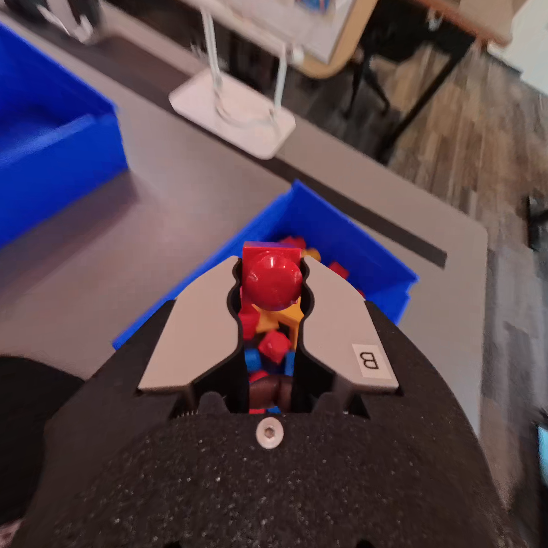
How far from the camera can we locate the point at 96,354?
0.273 meters

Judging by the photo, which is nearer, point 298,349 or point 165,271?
point 298,349

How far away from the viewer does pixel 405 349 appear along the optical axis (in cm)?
7.4

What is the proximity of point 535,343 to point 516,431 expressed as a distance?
1.850 feet

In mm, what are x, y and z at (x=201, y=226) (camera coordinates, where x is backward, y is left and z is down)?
(-368, 116, -76)

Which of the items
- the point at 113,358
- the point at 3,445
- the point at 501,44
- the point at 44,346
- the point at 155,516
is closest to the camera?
the point at 155,516

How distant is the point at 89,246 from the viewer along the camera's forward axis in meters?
0.316

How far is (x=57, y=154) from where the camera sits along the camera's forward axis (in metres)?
0.267

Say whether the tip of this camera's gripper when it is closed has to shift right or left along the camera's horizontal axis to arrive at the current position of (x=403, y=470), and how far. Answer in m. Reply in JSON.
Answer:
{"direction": "right", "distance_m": 0.027}

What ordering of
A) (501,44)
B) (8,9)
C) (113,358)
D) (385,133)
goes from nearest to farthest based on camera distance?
(113,358) → (8,9) → (501,44) → (385,133)

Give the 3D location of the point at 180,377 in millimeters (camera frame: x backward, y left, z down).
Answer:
(-65, 26, 29)

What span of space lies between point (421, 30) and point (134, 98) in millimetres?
1412

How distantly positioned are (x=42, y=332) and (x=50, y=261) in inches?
3.60

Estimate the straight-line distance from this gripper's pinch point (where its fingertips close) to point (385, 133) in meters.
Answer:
2.184

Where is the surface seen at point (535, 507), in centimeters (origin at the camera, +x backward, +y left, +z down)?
(-102.0, -116.1, 103.5)

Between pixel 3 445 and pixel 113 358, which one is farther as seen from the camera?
pixel 3 445

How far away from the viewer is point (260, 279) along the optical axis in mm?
106

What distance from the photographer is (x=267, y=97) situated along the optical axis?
1.644 meters

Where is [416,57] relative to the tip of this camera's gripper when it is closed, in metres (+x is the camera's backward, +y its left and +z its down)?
(-2.357, -1.550, -2.350)

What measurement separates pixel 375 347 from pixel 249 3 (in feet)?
1.523

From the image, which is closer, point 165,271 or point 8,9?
point 165,271

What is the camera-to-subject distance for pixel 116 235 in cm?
33.0

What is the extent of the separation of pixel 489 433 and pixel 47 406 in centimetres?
164.6

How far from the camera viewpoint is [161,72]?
478 mm

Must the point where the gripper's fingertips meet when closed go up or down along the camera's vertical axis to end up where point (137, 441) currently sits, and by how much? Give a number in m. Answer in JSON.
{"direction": "down", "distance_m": 0.044}

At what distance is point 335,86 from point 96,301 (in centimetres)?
237.1

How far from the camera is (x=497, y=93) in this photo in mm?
2631
